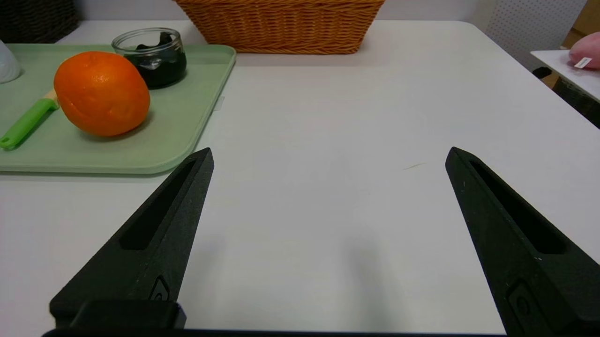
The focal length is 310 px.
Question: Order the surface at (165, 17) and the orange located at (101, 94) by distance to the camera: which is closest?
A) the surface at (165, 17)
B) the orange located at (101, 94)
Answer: B

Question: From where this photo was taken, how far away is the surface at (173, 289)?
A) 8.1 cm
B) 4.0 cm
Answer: A

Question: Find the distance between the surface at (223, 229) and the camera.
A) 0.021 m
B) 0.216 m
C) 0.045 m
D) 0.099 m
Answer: B

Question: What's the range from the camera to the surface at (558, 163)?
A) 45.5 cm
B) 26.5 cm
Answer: B

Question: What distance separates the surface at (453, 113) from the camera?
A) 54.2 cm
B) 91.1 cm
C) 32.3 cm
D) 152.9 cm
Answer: C

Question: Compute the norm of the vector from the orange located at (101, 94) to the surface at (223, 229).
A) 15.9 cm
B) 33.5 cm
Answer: A

